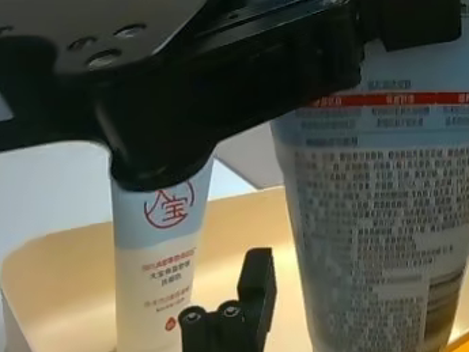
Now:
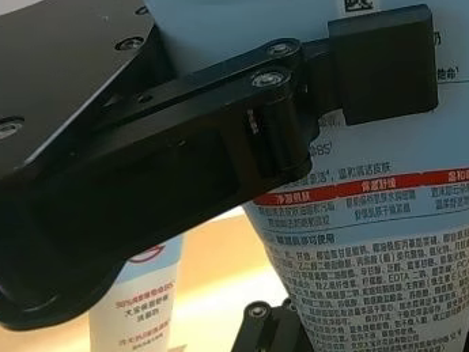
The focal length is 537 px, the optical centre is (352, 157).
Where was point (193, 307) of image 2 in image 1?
[211, 277]
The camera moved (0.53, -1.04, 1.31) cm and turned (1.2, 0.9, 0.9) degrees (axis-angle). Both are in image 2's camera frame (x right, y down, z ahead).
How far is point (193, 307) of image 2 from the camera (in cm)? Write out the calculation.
Same point in image 1: (211, 277)
Lens distortion: small
With the camera's turn undone = (211, 277) rotated by (-1.2, -0.9, -0.9) degrees = (203, 292)
Disparity in y = 292 - 307 = -15 px
Pixels from centre = 292 - 157 = 135 px
Depth = (focal length × move down - pixels from centre × move ahead) / disparity = (537 × (-1.04) - 135 × 1.31) / (-15) = (-558.48 - 176.85) / (-15) = -735.33 / (-15) = 49.0 cm
